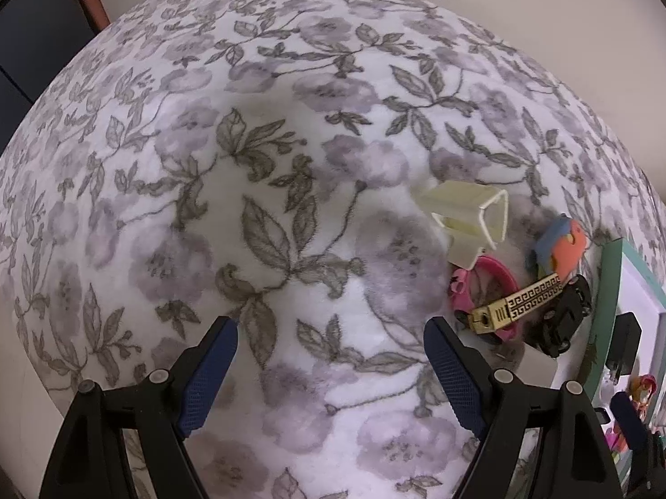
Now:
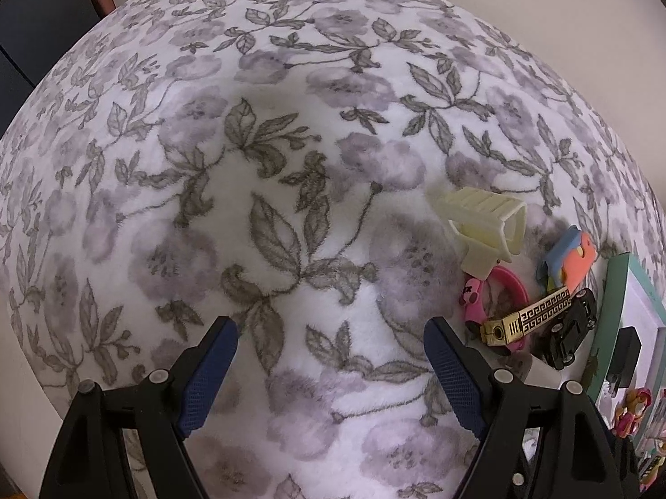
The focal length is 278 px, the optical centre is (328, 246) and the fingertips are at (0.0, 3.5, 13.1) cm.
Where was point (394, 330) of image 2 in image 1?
[383, 322]
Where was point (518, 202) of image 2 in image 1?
[498, 191]
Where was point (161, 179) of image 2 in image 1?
[158, 187]
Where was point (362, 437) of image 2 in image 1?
[356, 430]
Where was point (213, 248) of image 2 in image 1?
[208, 249]
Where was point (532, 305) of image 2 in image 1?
[519, 291]
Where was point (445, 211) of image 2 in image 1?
[429, 205]
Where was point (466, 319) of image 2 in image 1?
[454, 309]
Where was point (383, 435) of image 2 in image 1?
[377, 427]
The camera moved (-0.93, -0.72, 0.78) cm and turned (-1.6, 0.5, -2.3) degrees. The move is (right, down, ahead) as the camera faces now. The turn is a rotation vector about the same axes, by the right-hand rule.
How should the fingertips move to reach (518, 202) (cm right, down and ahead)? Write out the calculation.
Match in image 1: (498, 191)
Lens distortion: too large to triangulate
Depth by eye ≈ 12.8 cm
Right of the camera ≈ 10.7 cm
Down from the camera ≈ -2.5 cm
Offset = (right, down, depth) - fingertips = (10.7, -2.5, 12.8) - (0.0, 3.5, 13.1) = (10.7, -6.0, -0.3) cm
Would the fingertips close on that exact spot? no
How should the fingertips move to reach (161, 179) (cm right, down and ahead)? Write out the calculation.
Match in image 1: (158, 187)
Lens distortion: too large to triangulate
Depth by eye ≈ 17.9 cm
Right of the camera ≈ -12.7 cm
Down from the camera ≈ -5.1 cm
Offset = (right, down, depth) - fingertips = (-12.7, -5.1, 17.9) - (0.0, 3.5, 13.1) = (-12.7, -8.6, 4.8) cm
Would the fingertips close on that exact spot? no
